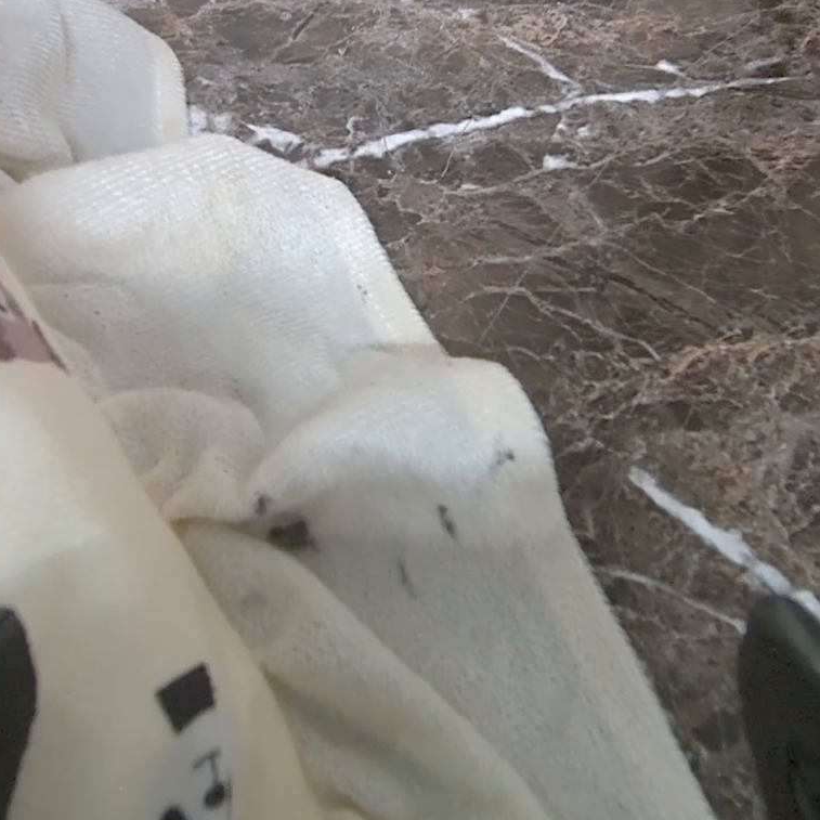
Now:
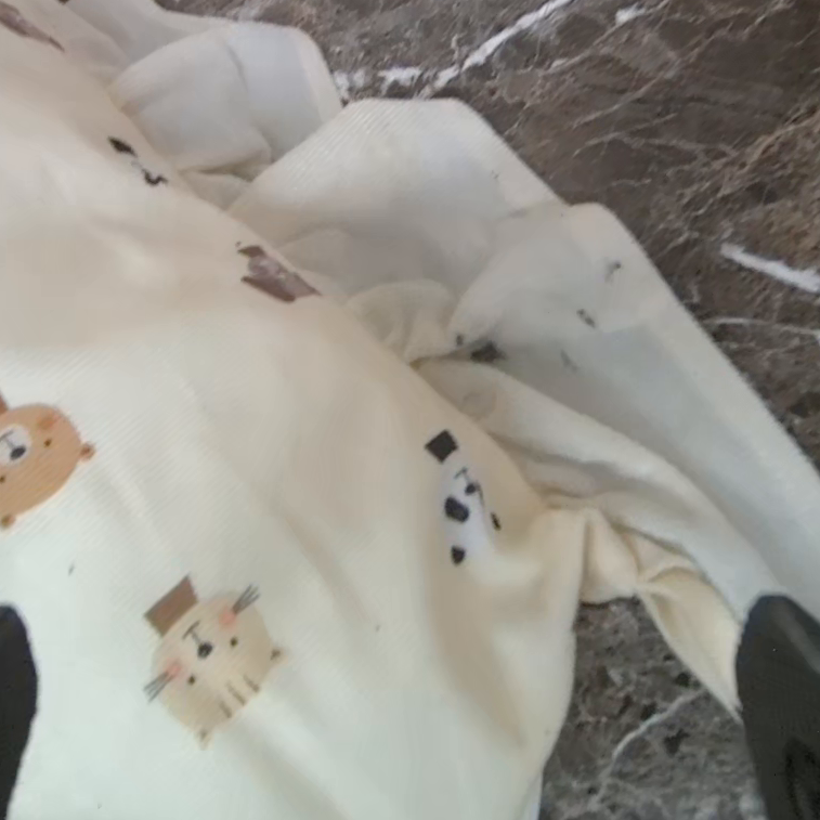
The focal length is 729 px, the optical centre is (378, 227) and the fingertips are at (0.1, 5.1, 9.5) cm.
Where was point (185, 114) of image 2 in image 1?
out of view
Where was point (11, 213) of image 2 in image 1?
out of view
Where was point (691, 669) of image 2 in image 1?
out of view
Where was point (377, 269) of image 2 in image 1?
[167, 363]
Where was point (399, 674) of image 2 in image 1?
out of view
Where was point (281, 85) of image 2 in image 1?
[117, 87]
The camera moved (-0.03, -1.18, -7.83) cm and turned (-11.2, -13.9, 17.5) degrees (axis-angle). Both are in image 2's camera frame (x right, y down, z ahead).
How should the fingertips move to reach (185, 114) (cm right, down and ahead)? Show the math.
In image 1: out of view, so can't triangulate
Estimated depth ≈ 30.3 cm
Right of the camera ≈ -8.0 cm
Down from the camera ≈ -4.4 cm
From the fingertips = (right, down, depth) - fingertips = (-8.0, -4.4, 30.3) - (0.1, 5.1, 9.5) = (-8.1, -9.5, 20.8) cm
If I closed now, would that point be between the fingertips? no
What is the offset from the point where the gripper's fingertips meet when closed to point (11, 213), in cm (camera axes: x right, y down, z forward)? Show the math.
In image 1: out of view, so can't triangulate
Estimated depth ≈ 20.2 cm
Right of the camera = (x - centre x) × depth / focal length = (11 - 378) × 20.2 / 729 = -10.2 cm
Down from the camera = (y - centre y) × depth / focal length = (213 - 227) × 20.2 / 729 = -0.4 cm
From the fingertips = (right, down, depth) - fingertips = (-10.2, -0.4, 20.2) - (0.1, 5.1, 9.5) = (-10.3, -5.5, 10.7) cm
If I closed now, would that point be between the fingertips? no
